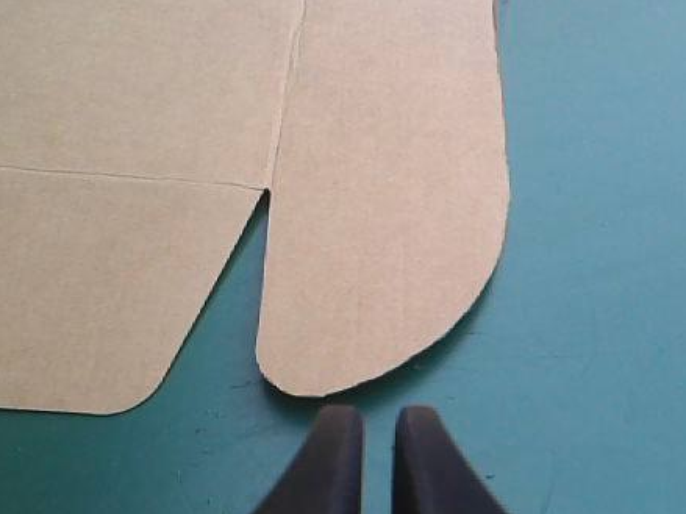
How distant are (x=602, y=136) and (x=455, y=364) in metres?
0.131

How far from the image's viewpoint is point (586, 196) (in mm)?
312

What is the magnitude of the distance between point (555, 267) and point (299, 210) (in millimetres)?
102

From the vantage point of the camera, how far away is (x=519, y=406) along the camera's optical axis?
0.262m

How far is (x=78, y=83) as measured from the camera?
33.8 cm

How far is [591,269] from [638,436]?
0.218 ft

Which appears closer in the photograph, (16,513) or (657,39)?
(16,513)

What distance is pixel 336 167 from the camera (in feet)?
1.047

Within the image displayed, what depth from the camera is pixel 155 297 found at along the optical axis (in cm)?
28.2

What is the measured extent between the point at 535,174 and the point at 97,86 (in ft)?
0.623

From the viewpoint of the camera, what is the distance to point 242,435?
25.6cm

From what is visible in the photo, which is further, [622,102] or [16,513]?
[622,102]

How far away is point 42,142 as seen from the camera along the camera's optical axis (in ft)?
1.053

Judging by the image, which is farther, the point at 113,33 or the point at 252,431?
the point at 113,33

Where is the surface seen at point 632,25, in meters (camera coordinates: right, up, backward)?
(0.139, 0.111, -0.369)

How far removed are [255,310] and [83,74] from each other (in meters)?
0.141

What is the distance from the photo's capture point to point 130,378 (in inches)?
10.43

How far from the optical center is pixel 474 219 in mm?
303

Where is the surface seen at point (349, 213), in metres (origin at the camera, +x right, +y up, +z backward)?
(0.002, 0.017, -0.305)

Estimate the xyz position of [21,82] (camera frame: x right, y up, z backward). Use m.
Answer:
(-0.138, 0.075, -0.339)

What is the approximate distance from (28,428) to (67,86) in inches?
6.00
